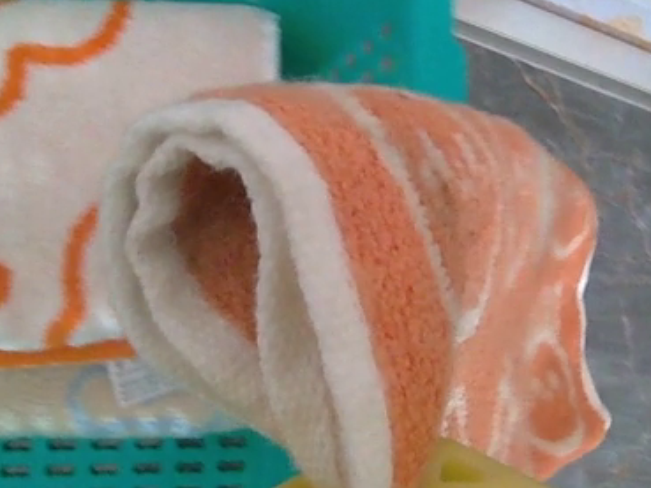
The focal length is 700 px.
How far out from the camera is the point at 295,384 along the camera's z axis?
7.6 cm

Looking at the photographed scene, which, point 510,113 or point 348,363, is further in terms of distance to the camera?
point 510,113

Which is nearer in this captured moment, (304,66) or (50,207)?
(50,207)

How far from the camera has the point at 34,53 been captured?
0.778 ft

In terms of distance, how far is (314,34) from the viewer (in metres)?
0.243

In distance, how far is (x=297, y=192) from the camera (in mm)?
71

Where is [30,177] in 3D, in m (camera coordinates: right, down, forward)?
(-0.096, -0.022, 0.232)

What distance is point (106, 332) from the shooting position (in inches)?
8.99

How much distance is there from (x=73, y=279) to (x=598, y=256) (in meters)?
0.217

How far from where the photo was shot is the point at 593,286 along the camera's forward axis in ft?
0.989

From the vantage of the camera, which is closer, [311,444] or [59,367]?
[311,444]

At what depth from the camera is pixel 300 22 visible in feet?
0.807

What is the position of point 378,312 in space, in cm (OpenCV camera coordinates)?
(0.6, 0.7, 7.2)

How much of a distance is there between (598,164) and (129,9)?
0.209 metres

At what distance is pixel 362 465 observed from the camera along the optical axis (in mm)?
67

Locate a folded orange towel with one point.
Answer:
(367, 242)

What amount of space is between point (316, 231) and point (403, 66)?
0.135m

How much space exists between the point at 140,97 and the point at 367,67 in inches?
3.13
